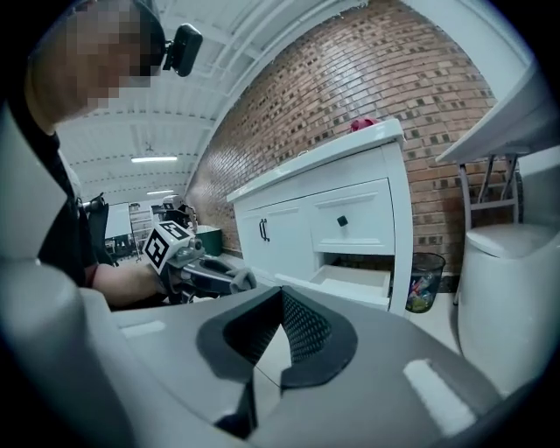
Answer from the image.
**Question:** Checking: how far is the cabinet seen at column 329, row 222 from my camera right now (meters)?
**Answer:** 0.46 m

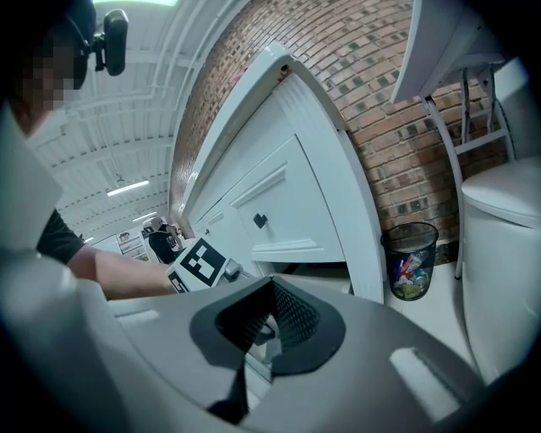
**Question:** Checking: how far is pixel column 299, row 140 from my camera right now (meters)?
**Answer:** 0.17 m

